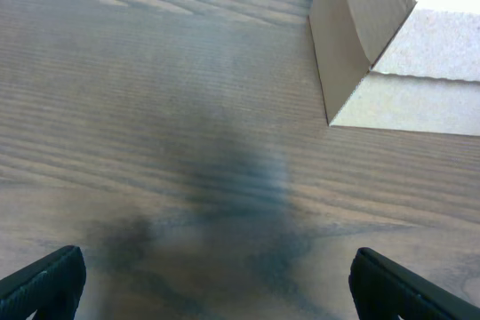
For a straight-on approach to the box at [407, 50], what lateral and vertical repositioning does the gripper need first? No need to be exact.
101 millimetres to the right and 58 millimetres up
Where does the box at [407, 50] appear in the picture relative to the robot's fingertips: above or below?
above
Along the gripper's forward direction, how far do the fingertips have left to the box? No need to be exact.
around 90 millimetres
